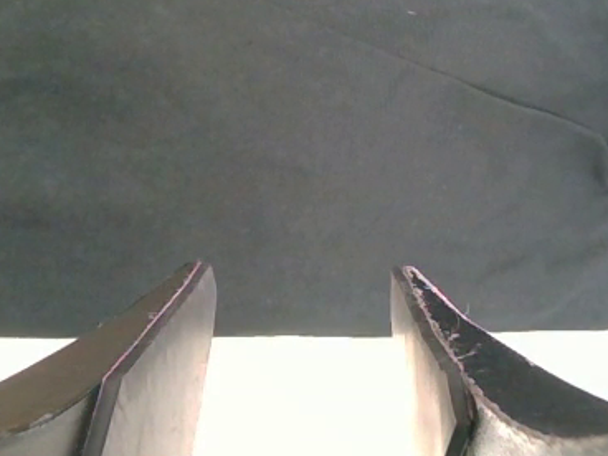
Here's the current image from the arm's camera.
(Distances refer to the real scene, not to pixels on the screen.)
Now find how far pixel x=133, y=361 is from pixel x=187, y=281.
3.8 centimeters
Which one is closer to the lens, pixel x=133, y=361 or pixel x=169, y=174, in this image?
pixel x=133, y=361
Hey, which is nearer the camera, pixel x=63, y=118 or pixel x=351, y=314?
pixel x=63, y=118
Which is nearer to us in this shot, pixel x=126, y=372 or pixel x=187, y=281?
pixel x=126, y=372
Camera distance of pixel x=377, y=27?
26.2 centimeters
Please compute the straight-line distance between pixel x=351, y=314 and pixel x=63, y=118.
15.1 centimeters
